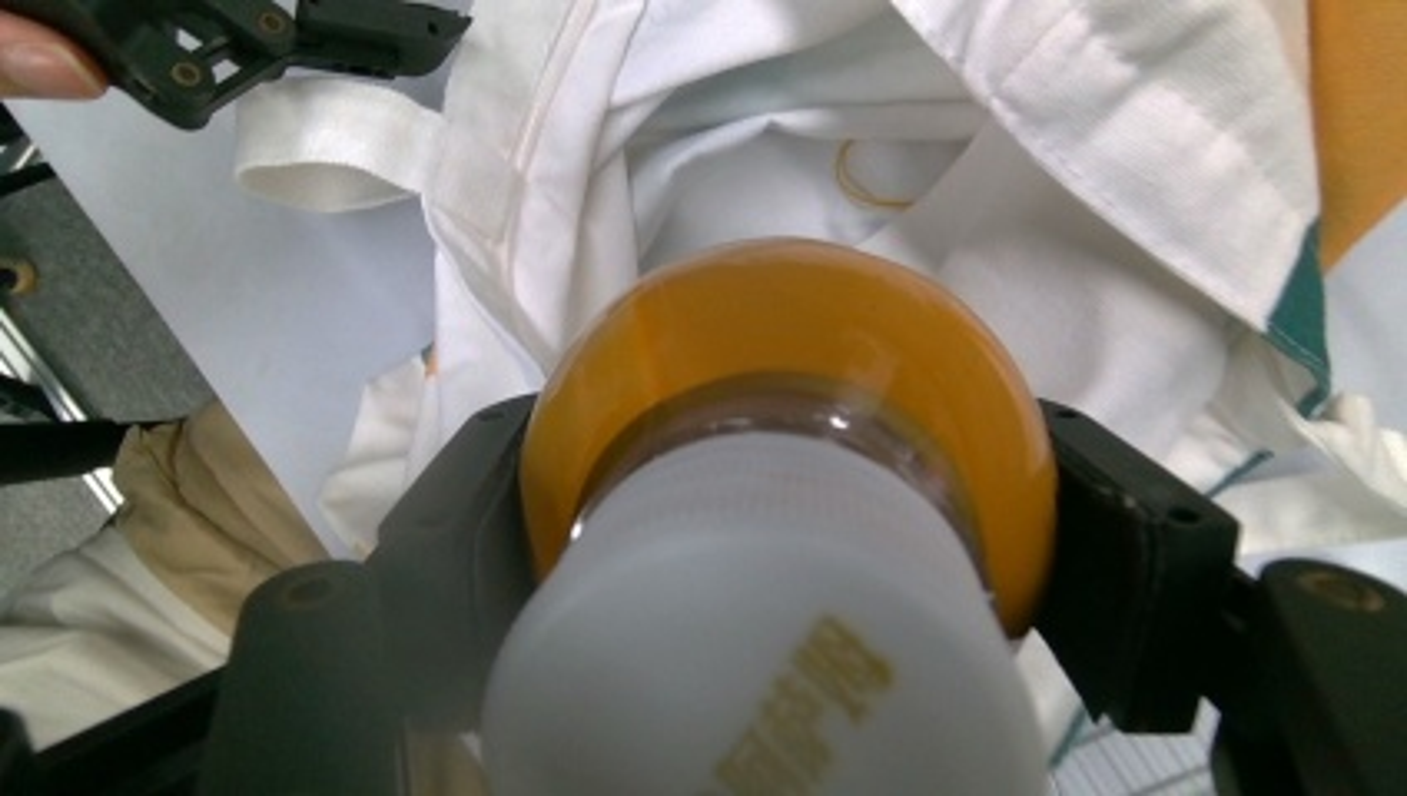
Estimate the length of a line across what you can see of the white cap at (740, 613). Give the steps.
True span ≈ 3.5 cm
Edges: (525, 613), (990, 613)
Span in the image = 990 - 525 = 465 px
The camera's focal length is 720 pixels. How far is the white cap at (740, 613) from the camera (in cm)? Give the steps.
Distance from the camera = focal length · true span / span in the image = 720 · 3.5 / 465 = 5.4 cm
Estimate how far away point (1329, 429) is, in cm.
16.7
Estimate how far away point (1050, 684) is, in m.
0.198
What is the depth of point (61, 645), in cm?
39.4
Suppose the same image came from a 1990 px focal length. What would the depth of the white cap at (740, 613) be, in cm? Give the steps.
Distance from the camera = focal length · true span / span in the image = 1990 · 3.5 / 465 = 15.0 cm
